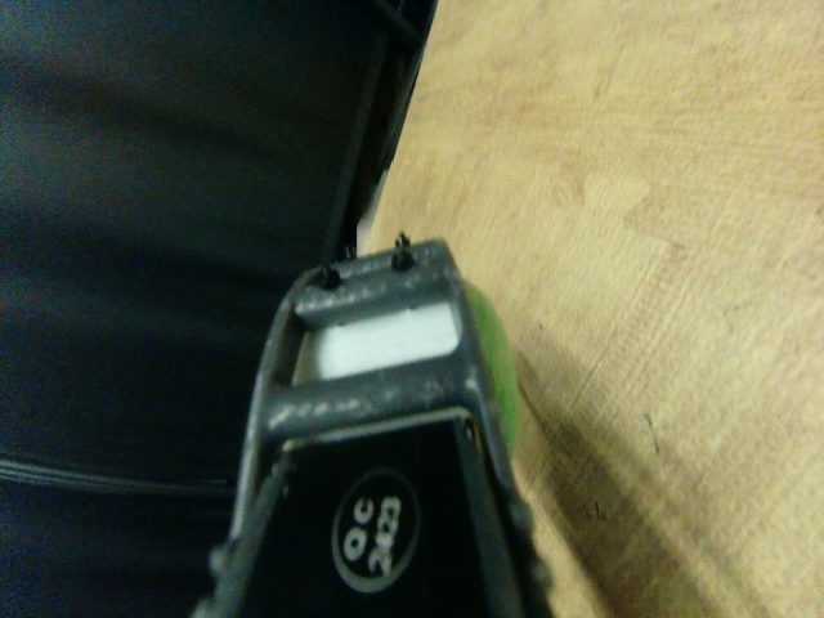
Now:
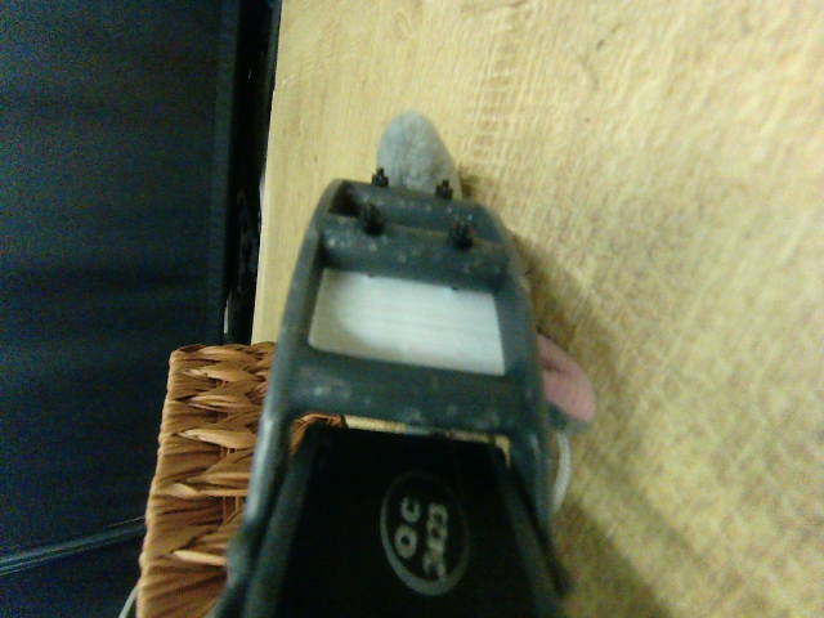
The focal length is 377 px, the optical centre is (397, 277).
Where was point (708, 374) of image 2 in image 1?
[784, 524]
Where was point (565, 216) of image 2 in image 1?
[703, 402]
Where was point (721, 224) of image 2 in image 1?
[798, 445]
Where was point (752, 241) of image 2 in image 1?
[812, 459]
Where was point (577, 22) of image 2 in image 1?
[722, 283]
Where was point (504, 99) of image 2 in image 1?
[660, 302]
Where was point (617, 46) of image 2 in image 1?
[749, 314]
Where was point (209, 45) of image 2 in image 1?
[343, 118]
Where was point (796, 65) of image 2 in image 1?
out of view
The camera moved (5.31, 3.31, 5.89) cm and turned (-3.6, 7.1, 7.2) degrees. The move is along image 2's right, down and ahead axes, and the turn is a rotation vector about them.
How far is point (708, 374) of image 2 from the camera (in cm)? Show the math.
In image 1: (784, 524)
Lens distortion: too large to triangulate
Estimated depth ≈ 5.4 cm
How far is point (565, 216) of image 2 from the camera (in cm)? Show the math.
In image 1: (703, 402)
Lens distortion: small
Corrected for the turn = (703, 402) rotated by (3.6, -7.1, -7.2) degrees = (639, 334)
Shift in y = 334 − 216 = 118 px
Pixels from centre = 334 − 277 = 57 px
Depth = (focal length × move down − pixels from centre × move ahead) / shift = (377 × 3.31 − 57 × 5.89) / 118 = (1247.87 − 335.73) / 118 = 912.14 / 118 = 7.7 cm
